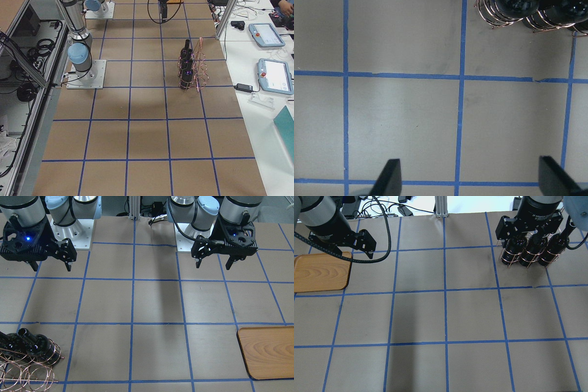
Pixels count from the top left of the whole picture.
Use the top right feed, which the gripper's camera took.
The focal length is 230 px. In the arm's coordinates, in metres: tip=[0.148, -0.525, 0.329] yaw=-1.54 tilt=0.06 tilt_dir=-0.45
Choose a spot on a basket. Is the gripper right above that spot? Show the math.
Basket: at (489, 7)
Spot straight below the gripper: (453, 100)
Gap right in the picture ≈ 0.061 m
Gap up in the picture ≈ 0.169 m
Picture right, in the arm's axes = (cos(yaw), sin(yaw)) = (cos(-1.54), sin(-1.54)) = (0.031, -1.000)
Picture up, in the arm's axes = (-sin(yaw), cos(yaw)) = (1.000, 0.031)
Move = gap right · picture right + gap up · picture up = 0.061 · (0.031, -1.000) + 0.169 · (1.000, 0.031) = (0.171, -0.056) m
Target = tip + move = (0.148, -0.525) + (0.171, -0.056) = (0.319, -0.581) m
Distance to move = √(0.171² + (-0.056)²) = 0.180 m
Lined up (within 0.02 m)? 0.180 ≥ 0.02, so no
